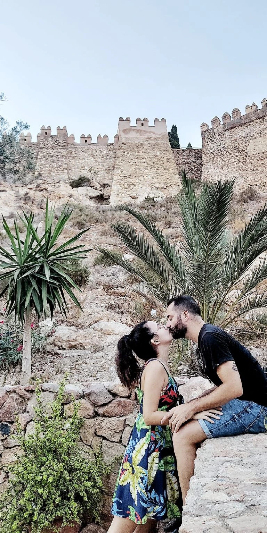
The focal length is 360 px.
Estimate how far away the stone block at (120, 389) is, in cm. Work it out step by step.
Opposite edges: (111, 382), (128, 397)
True size ~ 24.4 cm
Size in the image = sqrt((128 - 111)**2 + (397 - 382)**2) = 23 px
Depth = focal length * true size / size in the image = 360 * 24.4 / 23 = 381.9 cm
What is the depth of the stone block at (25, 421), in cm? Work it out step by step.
Opposite edges: (24, 412), (24, 431)
True size ~ 19.5 cm
Size in the image = 431 - 412 = 19 px
Depth = focal length * true size / size in the image = 360 * 19.5 / 19 = 369.5 cm
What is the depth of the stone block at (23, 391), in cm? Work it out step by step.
Opposite edges: (15, 386), (30, 398)
True size ~ 21.0 cm
Size in the image = sqrt((30 - 15)**2 + (398 - 386)**2) = 19 px
Depth = focal length * true size / size in the image = 360 * 21.0 / 19 = 397.9 cm
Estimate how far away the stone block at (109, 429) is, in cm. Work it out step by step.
Opposite edges: (95, 428), (124, 428)
True size ~ 30.2 cm
Size in the image = 124 - 95 = 29 px
Depth = focal length * true size / size in the image = 360 * 30.2 / 29 = 374.9 cm
